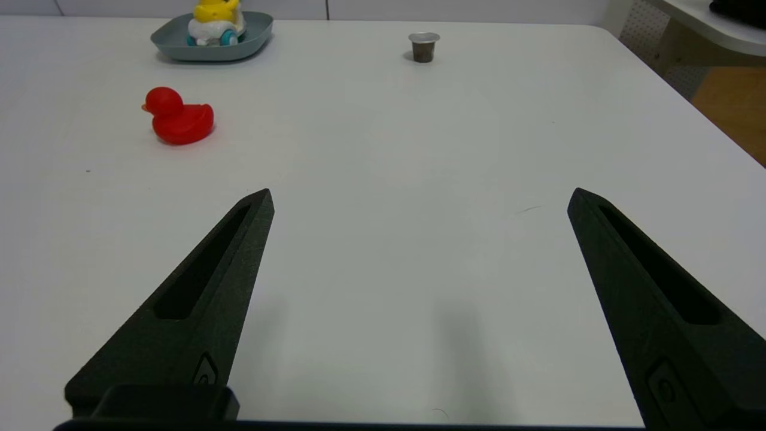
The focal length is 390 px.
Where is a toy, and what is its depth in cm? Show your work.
Pixel: (182, 123)
Endpoints: (166, 142), (183, 104)
Apparent span = √((183 − 166)² + (142 − 104)²) = 42 px
Real span ≈ 3.5 cm
Depth = focal length × real span / apparent span = 390 × 3.5 / 42 = 32.5 cm
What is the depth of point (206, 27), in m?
0.446
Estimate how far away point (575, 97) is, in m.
0.395
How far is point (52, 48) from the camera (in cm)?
49.5
